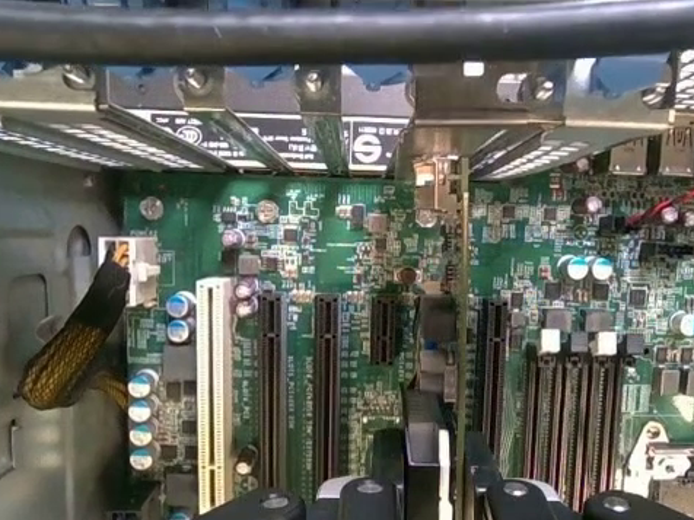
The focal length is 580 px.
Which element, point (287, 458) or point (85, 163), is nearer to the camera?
point (85, 163)

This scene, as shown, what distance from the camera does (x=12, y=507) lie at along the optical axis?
16.1cm

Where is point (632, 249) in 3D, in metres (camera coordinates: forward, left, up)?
(0.212, -0.109, 0.004)

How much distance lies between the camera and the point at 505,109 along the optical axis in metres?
0.104

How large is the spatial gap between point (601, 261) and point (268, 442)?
140mm

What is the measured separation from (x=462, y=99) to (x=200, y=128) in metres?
0.058

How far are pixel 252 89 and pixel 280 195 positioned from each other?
0.111m

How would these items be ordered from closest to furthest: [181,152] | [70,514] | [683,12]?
[683,12] → [181,152] → [70,514]

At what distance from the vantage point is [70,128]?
0.401ft

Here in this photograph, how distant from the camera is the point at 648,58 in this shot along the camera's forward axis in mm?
89

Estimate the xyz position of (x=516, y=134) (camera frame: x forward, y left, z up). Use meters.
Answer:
(0.115, -0.034, 0.025)

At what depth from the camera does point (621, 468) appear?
215 mm

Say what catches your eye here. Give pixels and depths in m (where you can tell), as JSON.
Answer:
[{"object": "green motherboard", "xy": [312, 232], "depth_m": 0.215}, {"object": "gpu", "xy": [462, 306]}]

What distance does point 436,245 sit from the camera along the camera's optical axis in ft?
0.703

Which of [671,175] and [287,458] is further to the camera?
[287,458]

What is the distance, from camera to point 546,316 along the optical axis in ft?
0.692

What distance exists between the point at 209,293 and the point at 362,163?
0.070 m

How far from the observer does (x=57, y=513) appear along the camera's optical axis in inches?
7.24
